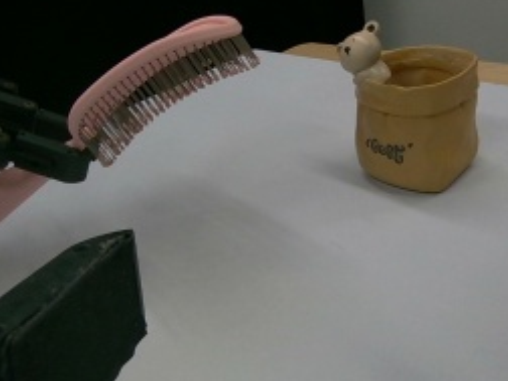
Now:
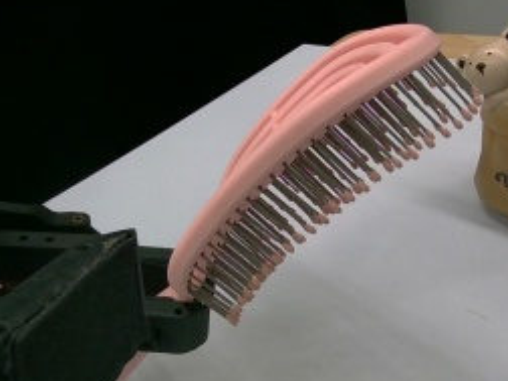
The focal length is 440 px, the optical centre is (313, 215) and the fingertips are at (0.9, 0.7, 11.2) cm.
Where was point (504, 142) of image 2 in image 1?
[369, 112]
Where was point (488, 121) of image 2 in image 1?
[359, 97]
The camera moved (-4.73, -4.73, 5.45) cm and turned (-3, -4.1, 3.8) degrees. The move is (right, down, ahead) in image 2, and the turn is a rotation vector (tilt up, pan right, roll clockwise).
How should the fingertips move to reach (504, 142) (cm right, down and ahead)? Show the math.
Same point in image 1: (369, 112)
Lens distortion: small
Without the rotation = (369, 112) rotated by (3, 4.1, -3.8) degrees = (394, 81)
Shift in x = 394 - 504 = -110 px
Pixels from centre = 394 - 313 = 81 px
Depth = (focal length · move right - pixels from centre · move ahead) / shift = (440 · (-4.73) - 81 · 5.45) / (-110) = (-2081.2 - 441.45) / (-110) = -2522.65 / (-110) = 22.9 cm
Right of the camera = (x - centre x) · depth / focal length = (504 - 313) · 22.9 / 440 = 9.9 cm
Down from the camera = (y - centre y) · depth / focal length = (142 - 215) · 22.9 / 440 = -3.8 cm
From the fingertips = (right, down, depth) - fingertips = (9.9, -3.8, 22.9) - (0.9, 0.7, 11.2) = (9.0, -4.5, 11.7) cm
Between the fingers? no
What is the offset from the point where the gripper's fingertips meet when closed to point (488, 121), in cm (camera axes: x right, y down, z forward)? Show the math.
Same point in image 1: (359, 97)
Lens distortion: small
Without the rotation = (359, 97) rotated by (3, 4.1, -3.8) degrees = (383, 67)
Shift in x = 383 - 488 = -105 px
Pixels from centre = 383 - 313 = 70 px
Depth = (focal length · move right - pixels from centre · move ahead) / shift = (440 · (-4.73) - 70 · 5.45) / (-105) = (-2081.2 - 381.5) / (-105) = -2462.7 / (-105) = 23.5 cm
Right of the camera = (x - centre x) · depth / focal length = (488 - 313) · 23.5 / 440 = 9.3 cm
Down from the camera = (y - centre y) · depth / focal length = (121 - 215) · 23.5 / 440 = -5.0 cm
From the fingertips = (right, down, depth) - fingertips = (9.3, -5.0, 23.5) - (0.9, 0.7, 11.2) = (8.4, -5.7, 12.3) cm
Between the fingers? no
